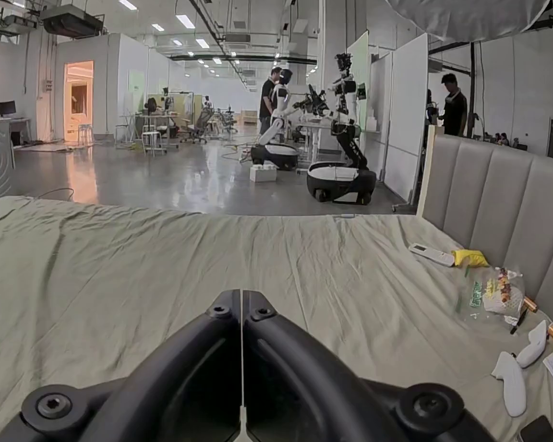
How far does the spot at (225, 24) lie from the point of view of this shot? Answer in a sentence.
Seen from the camera, the spot at (225, 24) lies at a depth of 6287 mm.

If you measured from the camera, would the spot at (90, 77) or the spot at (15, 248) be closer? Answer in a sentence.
Measured from the camera, the closer of the spot at (90, 77) and the spot at (15, 248) is the spot at (15, 248).

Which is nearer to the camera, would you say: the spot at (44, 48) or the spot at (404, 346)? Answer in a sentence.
From the camera's viewpoint, the closer of the spot at (44, 48) and the spot at (404, 346) is the spot at (404, 346).

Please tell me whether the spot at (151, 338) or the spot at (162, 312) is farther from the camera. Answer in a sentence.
In terms of distance to the camera, between the spot at (151, 338) and the spot at (162, 312) the larger belongs to the spot at (162, 312).

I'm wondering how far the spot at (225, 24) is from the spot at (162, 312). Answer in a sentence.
distance from the spot at (162, 312) to the spot at (225, 24) is roughly 8253 mm

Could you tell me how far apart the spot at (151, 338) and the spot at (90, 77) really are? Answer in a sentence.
The vector from the spot at (151, 338) to the spot at (90, 77) has a length of 7949 mm.

